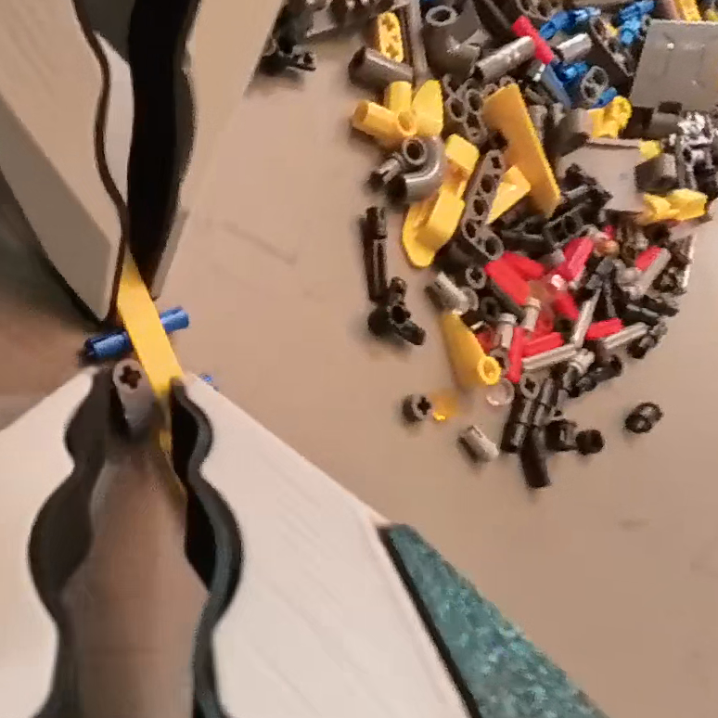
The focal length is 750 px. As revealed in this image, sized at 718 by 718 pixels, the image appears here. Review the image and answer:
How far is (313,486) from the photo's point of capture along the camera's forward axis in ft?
0.339

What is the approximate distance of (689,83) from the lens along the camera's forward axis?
288 millimetres

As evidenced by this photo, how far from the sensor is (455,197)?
0.732 feet

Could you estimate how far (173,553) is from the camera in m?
0.151

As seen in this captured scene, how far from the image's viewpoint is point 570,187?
10.30 inches

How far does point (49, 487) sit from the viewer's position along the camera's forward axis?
0.092 metres
